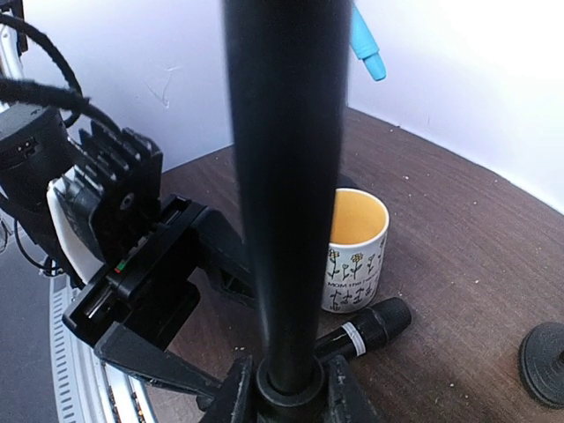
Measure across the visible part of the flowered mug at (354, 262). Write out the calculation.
True span: about 13.6 cm
Opposite edges: (348, 312), (364, 191)
Span in the image = sqrt((364 - 348)^2 + (312 - 191)^2) = 122 px
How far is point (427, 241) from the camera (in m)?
0.405
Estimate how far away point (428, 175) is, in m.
0.532
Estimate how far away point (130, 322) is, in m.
0.135
